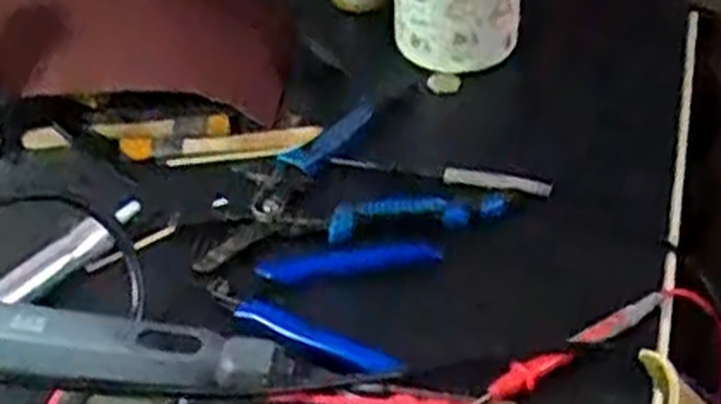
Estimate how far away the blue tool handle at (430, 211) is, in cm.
53.6
